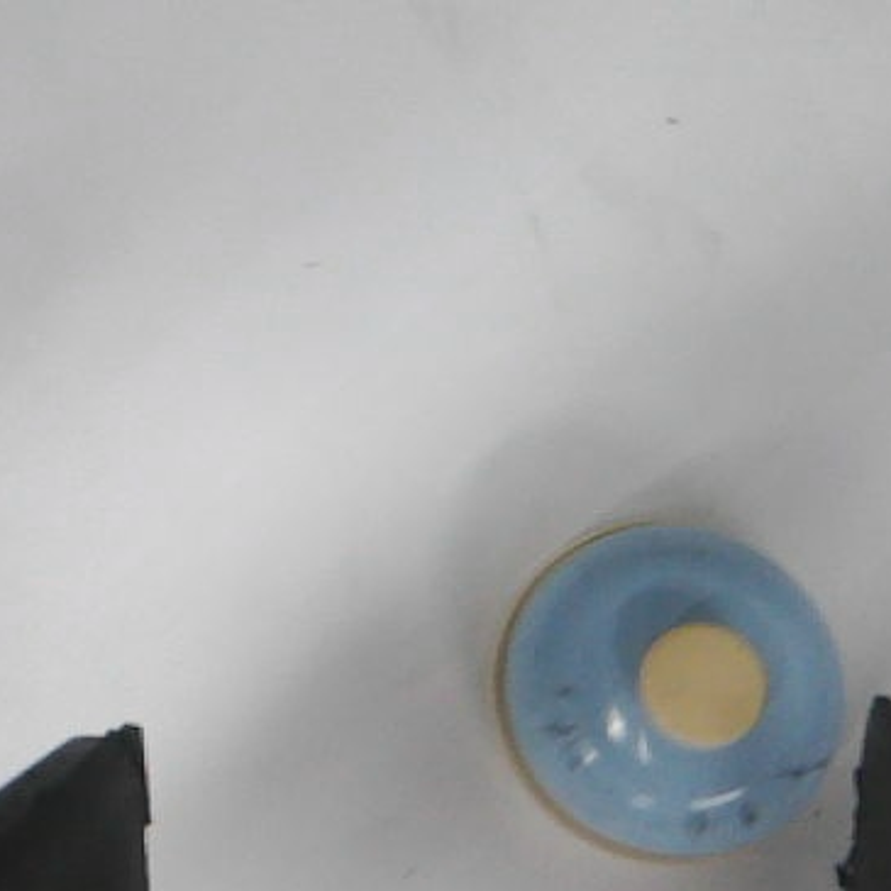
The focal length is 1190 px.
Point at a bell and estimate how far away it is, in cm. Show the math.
Position in the image: (672, 692)
Edges: (499, 690), (840, 690)
Span in the image = 840 - 499 = 341 px
True span ≈ 5.6 cm
Depth = focal length · true span / span in the image = 1190 · 5.6 / 341 = 19.5 cm
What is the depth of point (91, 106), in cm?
23.5
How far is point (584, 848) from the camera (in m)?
0.220
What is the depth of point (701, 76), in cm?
23.8
